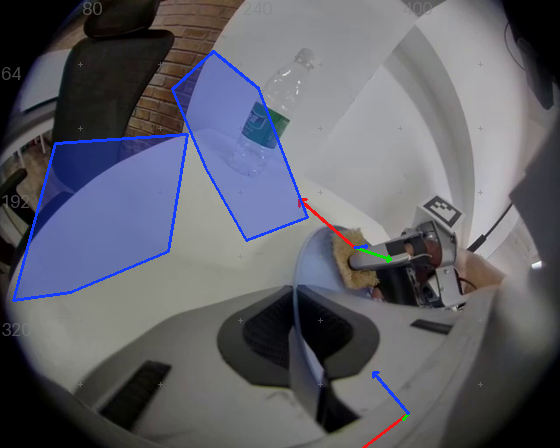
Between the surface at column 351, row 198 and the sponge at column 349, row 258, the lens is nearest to the sponge at column 349, row 258.
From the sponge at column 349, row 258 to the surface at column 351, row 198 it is 438 mm.
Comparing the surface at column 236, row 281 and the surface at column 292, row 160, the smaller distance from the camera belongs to the surface at column 236, row 281.
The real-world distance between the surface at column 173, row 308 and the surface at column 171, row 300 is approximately 6 mm.
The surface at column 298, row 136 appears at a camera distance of 327 mm.
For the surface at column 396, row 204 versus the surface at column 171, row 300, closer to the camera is the surface at column 171, row 300.
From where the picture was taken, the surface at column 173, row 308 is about 67 mm away.
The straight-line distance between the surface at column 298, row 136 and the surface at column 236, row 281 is 374 mm.
